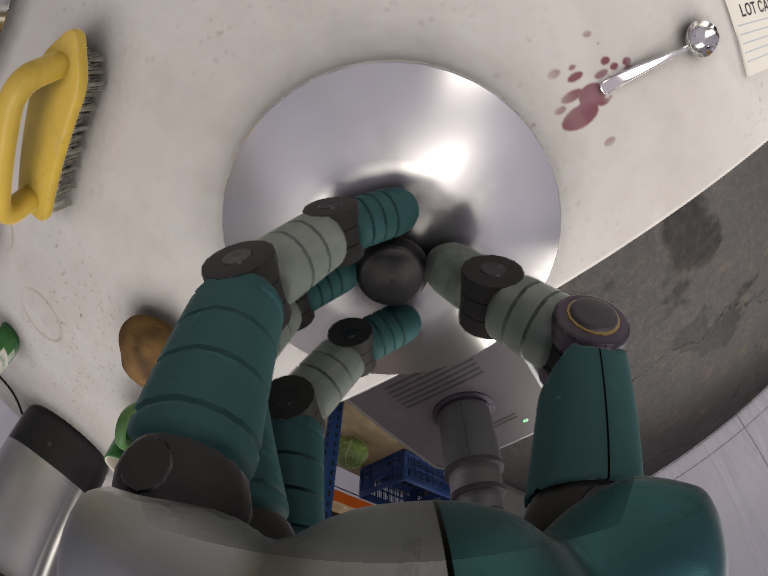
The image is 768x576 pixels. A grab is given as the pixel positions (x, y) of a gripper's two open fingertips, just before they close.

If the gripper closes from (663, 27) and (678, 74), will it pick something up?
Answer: Yes

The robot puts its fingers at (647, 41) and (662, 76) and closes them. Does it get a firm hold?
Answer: Yes

